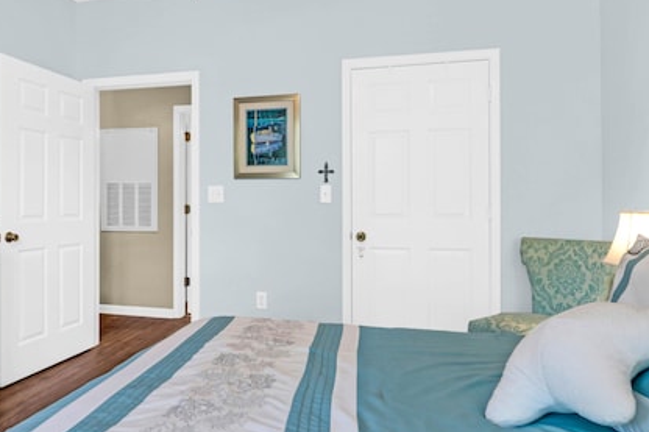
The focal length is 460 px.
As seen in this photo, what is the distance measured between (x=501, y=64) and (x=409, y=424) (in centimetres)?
265

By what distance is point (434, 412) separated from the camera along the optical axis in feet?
3.61

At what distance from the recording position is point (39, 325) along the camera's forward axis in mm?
2838

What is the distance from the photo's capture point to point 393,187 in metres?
3.17

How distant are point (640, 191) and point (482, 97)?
102 cm

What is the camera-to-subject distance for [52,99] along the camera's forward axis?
2.92 m

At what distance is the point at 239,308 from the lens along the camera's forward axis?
3302 mm

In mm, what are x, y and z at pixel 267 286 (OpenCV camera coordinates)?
(-420, 503, 3279)

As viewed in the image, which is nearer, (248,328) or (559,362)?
(559,362)

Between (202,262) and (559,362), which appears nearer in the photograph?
(559,362)

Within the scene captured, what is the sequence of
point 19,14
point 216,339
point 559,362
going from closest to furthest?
point 559,362 < point 216,339 < point 19,14

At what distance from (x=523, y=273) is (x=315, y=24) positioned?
2.14 meters

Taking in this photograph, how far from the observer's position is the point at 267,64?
3.23m

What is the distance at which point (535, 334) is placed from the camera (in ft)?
3.61

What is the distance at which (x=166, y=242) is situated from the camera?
14.5ft

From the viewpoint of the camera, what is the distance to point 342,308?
321cm

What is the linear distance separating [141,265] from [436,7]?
345 cm

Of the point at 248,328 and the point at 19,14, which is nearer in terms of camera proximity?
the point at 248,328

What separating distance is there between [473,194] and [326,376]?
2.13 meters

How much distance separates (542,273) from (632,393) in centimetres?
201

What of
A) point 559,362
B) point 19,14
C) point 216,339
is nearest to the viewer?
point 559,362

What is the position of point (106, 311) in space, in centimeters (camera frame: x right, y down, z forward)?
(-225, 98, 449)

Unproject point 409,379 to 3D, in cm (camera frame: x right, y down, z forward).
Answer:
(22, 45, 131)
